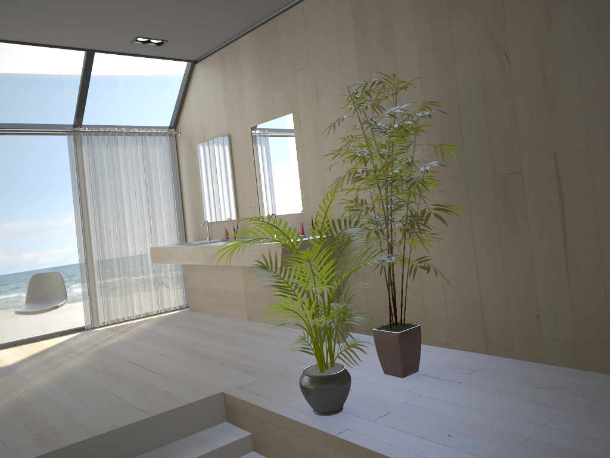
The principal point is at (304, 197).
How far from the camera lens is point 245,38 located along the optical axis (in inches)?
198

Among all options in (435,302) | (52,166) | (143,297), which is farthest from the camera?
(52,166)

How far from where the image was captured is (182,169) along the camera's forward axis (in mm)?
6209

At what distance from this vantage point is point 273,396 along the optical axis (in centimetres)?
291

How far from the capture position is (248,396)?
2950mm

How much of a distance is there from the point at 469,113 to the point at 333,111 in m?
1.23

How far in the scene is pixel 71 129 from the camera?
5.43m

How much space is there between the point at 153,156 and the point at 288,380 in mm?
3594

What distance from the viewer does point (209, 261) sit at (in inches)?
188

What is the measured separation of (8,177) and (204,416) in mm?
13494

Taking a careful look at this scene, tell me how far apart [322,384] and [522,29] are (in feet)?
7.18

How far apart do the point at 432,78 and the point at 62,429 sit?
9.72ft

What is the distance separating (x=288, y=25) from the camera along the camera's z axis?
453 centimetres

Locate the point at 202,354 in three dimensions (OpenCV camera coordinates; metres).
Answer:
(-0.78, 1.19, 3.99)

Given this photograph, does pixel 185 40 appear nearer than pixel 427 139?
No

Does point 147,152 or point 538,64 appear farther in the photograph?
point 147,152

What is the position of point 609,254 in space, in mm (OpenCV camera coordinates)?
(1544, 292, 2677)

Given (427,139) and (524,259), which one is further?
(427,139)

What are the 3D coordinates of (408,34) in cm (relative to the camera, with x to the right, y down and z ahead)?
(70, -110, 355)

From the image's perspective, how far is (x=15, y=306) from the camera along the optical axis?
13998 mm

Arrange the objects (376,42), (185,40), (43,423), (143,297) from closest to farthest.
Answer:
(43,423), (376,42), (185,40), (143,297)

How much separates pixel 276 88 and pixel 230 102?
77 centimetres

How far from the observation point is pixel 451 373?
2976mm
